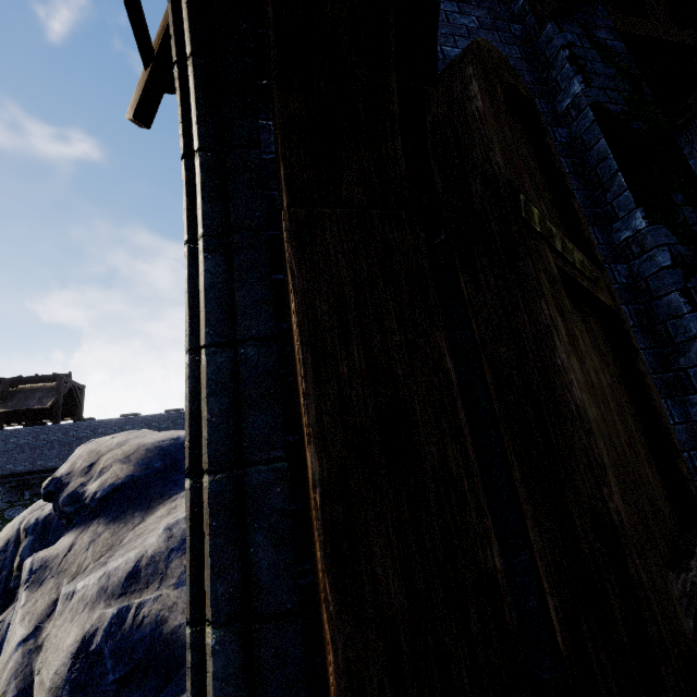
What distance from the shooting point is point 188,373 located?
3.47 feet

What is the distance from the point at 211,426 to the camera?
3.22ft

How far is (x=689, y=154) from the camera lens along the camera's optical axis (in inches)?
273

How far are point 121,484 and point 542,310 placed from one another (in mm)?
4174

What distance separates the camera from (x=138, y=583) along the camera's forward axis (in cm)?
240

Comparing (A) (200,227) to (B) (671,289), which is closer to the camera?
(A) (200,227)

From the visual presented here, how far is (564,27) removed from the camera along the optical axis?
3418mm

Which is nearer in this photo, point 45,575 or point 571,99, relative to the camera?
point 45,575

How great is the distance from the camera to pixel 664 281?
2645 mm

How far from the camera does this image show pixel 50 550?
9.99 feet

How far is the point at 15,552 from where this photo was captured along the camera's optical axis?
4.38m

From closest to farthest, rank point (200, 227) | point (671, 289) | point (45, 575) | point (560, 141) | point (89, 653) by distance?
point (200, 227) → point (89, 653) → point (671, 289) → point (45, 575) → point (560, 141)

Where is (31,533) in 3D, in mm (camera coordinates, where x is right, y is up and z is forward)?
(-4028, -2342, 4422)

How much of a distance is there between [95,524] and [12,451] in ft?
80.6

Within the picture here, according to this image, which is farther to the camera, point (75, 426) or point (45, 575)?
point (75, 426)

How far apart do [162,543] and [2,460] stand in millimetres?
25777

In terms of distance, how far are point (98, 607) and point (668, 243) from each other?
15.7 ft

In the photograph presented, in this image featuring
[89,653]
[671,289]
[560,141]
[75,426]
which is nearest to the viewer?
[89,653]

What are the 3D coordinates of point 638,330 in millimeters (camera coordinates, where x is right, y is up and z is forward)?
(2254, 140, 2707)

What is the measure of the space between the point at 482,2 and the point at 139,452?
20.6 feet

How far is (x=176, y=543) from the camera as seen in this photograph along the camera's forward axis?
8.76ft

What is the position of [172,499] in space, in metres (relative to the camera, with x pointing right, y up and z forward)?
(-1.76, -1.51, 3.49)

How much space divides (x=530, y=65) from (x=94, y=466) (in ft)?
20.6
